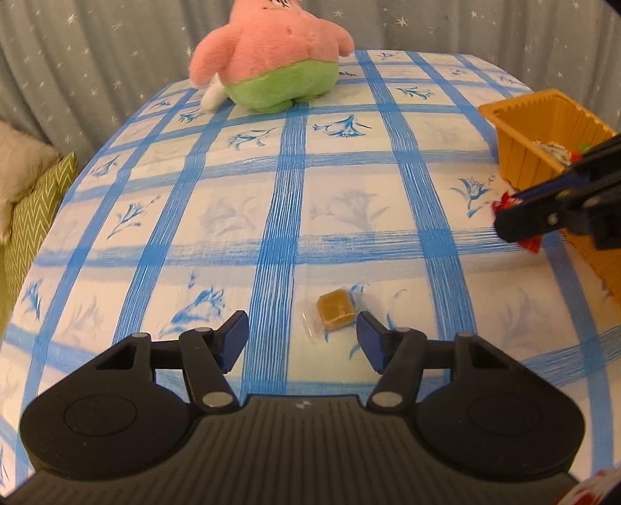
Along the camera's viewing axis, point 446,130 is 29.3 cm out.
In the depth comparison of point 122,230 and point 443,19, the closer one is point 122,230.
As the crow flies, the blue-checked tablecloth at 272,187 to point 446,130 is 21.6 cm.
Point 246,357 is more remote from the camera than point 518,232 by 5.4 cm.
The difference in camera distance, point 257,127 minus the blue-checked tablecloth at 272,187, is 7.3 cm.
